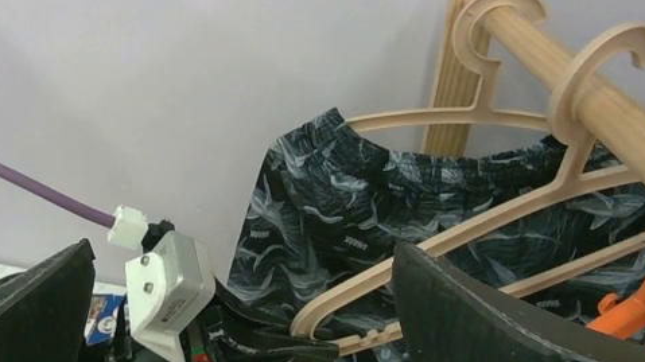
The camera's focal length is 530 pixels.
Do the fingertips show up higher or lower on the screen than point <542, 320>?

higher

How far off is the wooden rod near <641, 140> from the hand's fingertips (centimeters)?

24.9 cm

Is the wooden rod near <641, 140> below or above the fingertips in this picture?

above

